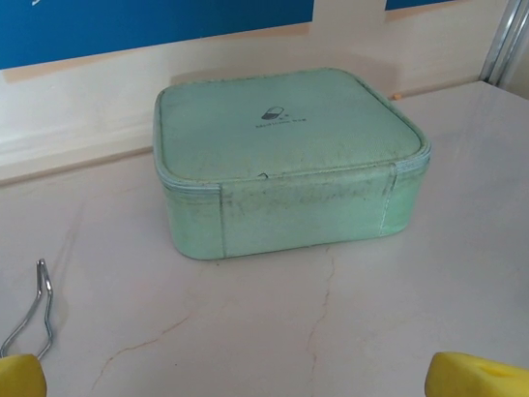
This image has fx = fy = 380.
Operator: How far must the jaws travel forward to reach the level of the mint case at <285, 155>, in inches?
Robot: About 10.5 inches, forward only.
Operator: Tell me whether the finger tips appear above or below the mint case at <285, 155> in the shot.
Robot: In the shot, the finger tips are below the mint case at <285, 155>.
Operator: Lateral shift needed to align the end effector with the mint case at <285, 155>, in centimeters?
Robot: That's 4.8 centimeters to the right.
